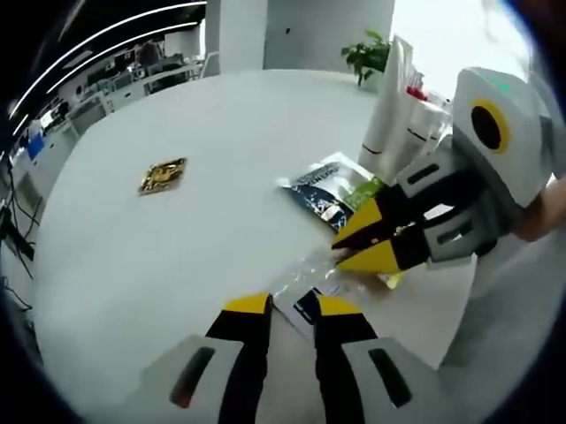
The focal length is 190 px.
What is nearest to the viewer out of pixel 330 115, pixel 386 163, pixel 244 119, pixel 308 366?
pixel 308 366

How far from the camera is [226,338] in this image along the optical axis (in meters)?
0.056

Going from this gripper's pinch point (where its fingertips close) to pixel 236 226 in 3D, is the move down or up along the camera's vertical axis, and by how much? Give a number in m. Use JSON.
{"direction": "up", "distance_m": 0.037}

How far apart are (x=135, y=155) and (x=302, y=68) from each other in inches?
120.75

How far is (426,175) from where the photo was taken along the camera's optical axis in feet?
0.336

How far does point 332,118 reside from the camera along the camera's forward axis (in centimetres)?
35.9

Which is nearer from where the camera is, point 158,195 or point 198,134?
point 158,195

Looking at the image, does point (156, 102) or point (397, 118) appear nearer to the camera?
point (397, 118)

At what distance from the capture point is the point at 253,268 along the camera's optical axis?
14.2cm

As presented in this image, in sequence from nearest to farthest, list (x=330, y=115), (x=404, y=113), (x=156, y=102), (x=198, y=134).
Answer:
1. (x=404, y=113)
2. (x=198, y=134)
3. (x=330, y=115)
4. (x=156, y=102)

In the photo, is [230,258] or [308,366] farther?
[230,258]

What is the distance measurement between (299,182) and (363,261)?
12.0 centimetres

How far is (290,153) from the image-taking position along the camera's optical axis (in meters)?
0.250

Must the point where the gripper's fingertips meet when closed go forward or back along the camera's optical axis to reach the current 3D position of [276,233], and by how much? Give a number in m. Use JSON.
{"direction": "forward", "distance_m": 0.041}

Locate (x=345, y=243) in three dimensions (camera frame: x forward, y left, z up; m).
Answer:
(0.135, -0.044, -0.024)

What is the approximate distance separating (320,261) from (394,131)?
0.584 feet

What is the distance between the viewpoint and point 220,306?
12.0 centimetres

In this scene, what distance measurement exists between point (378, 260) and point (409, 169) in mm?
71

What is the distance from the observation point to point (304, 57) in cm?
218.7

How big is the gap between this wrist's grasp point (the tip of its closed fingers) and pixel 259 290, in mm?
21

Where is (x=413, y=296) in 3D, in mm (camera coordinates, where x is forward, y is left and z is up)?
(129, -115, -77)

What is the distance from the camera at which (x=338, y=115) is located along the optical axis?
0.380m

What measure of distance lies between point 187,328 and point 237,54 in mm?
2958

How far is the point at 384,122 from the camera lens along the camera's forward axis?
7.19 inches

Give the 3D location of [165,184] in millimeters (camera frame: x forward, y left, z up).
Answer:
(196, 151, 34)

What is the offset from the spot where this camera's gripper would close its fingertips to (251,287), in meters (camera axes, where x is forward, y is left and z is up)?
(0.007, 0.024, -0.007)

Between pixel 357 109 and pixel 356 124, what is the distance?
0.453ft
